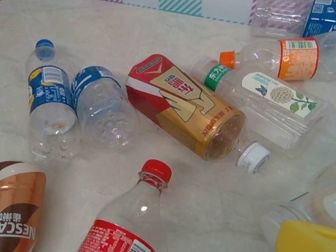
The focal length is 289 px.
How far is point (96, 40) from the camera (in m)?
0.519
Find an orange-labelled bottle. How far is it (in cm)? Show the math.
Location: (295, 58)
Edges: (289, 39), (294, 80)
Apparent span = sqrt((294 - 289)^2 + (80 - 39)^2) = 41 px
Real span: about 5.2 cm
Distance from the camera = focal length * real span / apparent span = 289 * 5.2 / 41 = 36.7 cm
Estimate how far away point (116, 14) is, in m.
0.567
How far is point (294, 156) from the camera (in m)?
0.320
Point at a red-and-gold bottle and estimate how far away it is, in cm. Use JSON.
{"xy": [186, 102], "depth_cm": 30.8}
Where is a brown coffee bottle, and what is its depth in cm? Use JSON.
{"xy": [9, 219], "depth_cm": 26.1}
